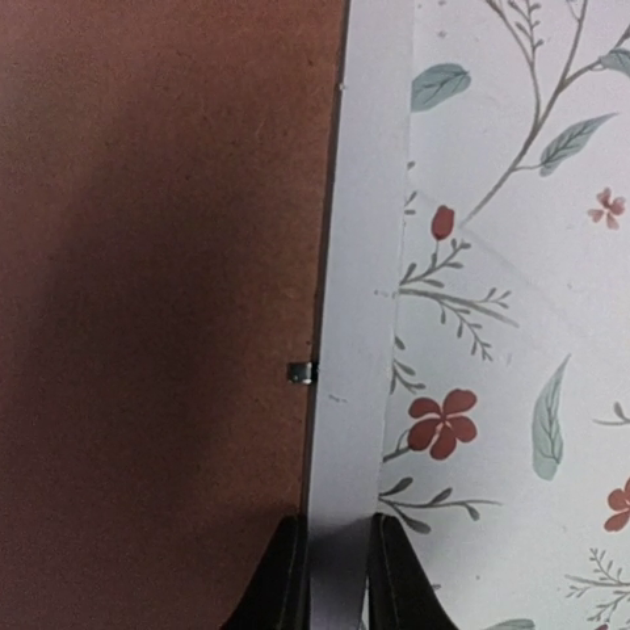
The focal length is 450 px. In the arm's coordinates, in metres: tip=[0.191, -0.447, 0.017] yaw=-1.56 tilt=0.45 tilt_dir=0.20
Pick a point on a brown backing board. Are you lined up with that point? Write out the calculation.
Brown backing board: pixel (124, 154)
Spot straight below the gripper: (340, 527)
Gap right in the image ~ -0.054 m
Gap up in the image ~ 0.091 m
Image right, in the arm's axes = (cos(yaw), sin(yaw)) = (cos(-1.56), sin(-1.56)) = (0.011, -1.000)
Image up, in the arm's axes = (-sin(yaw), cos(yaw)) = (1.000, 0.011)
Move = gap right * image right + gap up * image up = -0.054 * (0.011, -1.000) + 0.091 * (1.000, 0.011) = (0.090, 0.055) m
Target = tip + move = (0.191, -0.447) + (0.090, 0.055) = (0.281, -0.392) m
Distance to move = sqrt(0.090**2 + 0.055**2) = 0.105 m
Lined up (within 0.02 m)? 0.105 >= 0.02, so no
